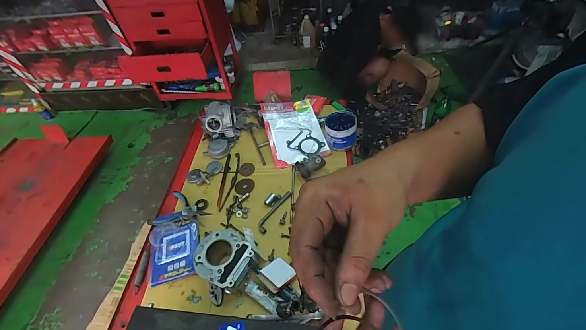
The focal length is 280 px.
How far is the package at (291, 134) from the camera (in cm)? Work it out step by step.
Opposite edges: (269, 103), (286, 167)
Real size ≈ 23.5 cm
Apparent size = √((286 - 269)² + (167 - 103)²) = 66 px
Depth = focal length · real size / apparent size = 280 · 23.5 / 66 = 99.7 cm
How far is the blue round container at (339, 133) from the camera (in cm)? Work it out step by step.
Opposite edges: (340, 110), (340, 150)
Real size ≈ 13.3 cm
Apparent size = 150 - 110 = 40 px
Depth = focal length · real size / apparent size = 280 · 13.3 / 40 = 93.1 cm
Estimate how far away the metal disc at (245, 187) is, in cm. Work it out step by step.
Opposite edges: (234, 186), (254, 186)
Real size ≈ 6.2 cm
Apparent size = 254 - 234 = 20 px
Depth = focal length · real size / apparent size = 280 · 6.2 / 20 = 86.8 cm
